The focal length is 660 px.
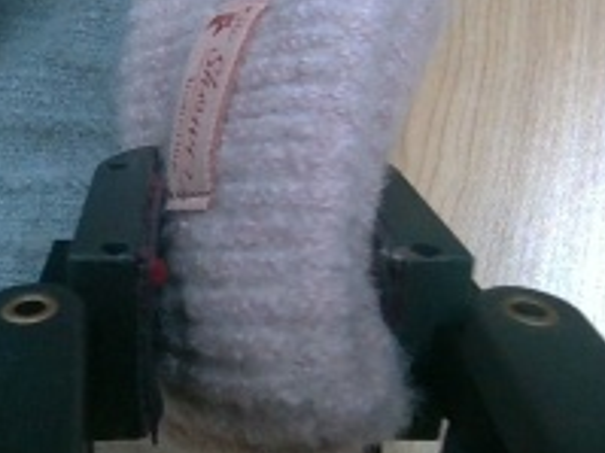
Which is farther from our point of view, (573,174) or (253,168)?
(573,174)

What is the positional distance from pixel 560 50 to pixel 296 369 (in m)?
0.095

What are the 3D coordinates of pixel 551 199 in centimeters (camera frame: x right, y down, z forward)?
(4.3, -0.5, 12.7)

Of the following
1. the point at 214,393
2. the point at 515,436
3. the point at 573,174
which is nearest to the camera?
the point at 515,436

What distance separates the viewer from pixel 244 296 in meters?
0.084

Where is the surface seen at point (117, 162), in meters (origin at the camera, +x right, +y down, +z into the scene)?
(-0.028, -0.009, 0.095)

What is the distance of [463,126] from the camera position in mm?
135

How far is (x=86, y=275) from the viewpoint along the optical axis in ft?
0.233

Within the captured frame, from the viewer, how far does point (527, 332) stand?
7.3 cm

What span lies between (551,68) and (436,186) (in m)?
0.035

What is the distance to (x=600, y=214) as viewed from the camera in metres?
0.126

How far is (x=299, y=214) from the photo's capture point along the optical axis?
8.5 cm

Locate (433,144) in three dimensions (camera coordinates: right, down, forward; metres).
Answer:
(0.024, -0.016, 0.133)

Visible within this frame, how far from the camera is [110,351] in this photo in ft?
0.238

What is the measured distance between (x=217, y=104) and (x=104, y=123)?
1.36 inches

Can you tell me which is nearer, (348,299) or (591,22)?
(348,299)

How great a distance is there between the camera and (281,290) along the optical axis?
8.3 cm

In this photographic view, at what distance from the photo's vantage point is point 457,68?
0.140 m

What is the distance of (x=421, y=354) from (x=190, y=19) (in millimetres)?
67

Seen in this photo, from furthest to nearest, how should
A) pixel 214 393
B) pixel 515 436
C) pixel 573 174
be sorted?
pixel 573 174 > pixel 214 393 > pixel 515 436

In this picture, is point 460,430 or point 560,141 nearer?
point 460,430

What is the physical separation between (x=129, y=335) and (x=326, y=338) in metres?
0.023

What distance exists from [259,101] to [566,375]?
49 mm
